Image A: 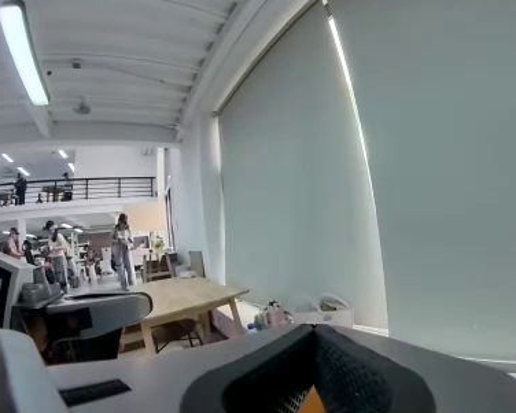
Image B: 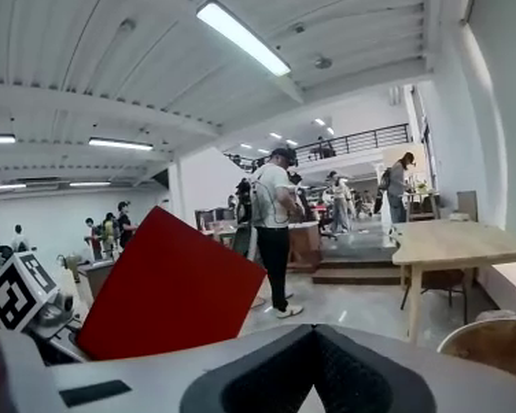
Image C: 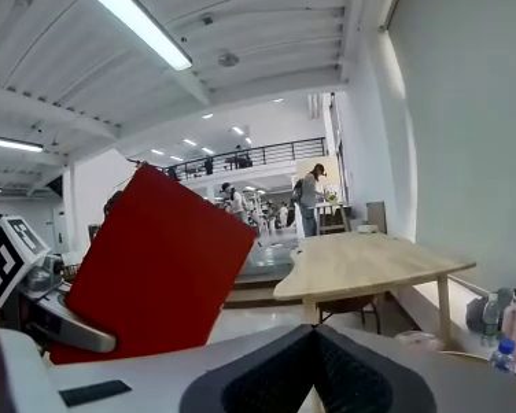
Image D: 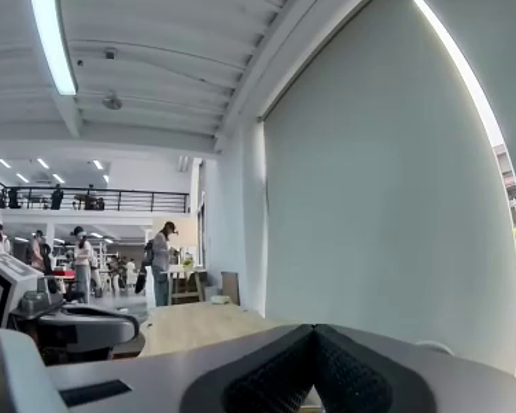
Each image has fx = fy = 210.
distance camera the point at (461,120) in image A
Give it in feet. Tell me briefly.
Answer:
Approximately 1.5 ft.
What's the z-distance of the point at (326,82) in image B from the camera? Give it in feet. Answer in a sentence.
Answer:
The point at (326,82) in image B sits about 9.2 ft away.
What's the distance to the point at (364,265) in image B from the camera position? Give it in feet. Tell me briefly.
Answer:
Somewhere near 8.0 ft.
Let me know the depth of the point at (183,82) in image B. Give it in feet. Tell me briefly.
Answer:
8.9 ft, roughly.
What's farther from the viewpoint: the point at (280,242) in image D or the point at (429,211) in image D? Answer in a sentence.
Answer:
The point at (280,242) in image D is more distant.
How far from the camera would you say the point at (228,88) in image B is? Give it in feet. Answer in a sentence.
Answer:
The camera is 9.9 ft from the point at (228,88) in image B.
